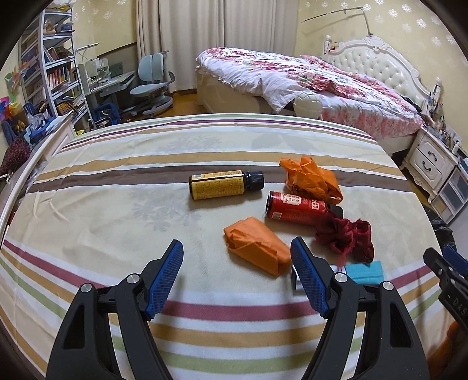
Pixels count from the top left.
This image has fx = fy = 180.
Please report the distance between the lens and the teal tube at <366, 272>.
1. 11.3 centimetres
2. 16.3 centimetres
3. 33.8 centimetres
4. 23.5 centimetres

1. 11.3 centimetres

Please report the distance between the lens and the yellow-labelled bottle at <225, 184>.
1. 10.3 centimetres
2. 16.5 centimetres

2. 16.5 centimetres

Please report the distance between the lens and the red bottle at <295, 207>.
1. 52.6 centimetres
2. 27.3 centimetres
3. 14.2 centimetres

3. 14.2 centimetres

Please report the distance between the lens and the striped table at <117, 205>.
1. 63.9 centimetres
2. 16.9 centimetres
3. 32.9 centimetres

2. 16.9 centimetres

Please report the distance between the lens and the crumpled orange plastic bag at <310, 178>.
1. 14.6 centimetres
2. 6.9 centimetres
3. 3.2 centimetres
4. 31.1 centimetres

1. 14.6 centimetres

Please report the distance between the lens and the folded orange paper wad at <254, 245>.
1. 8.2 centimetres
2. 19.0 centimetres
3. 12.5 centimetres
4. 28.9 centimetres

3. 12.5 centimetres

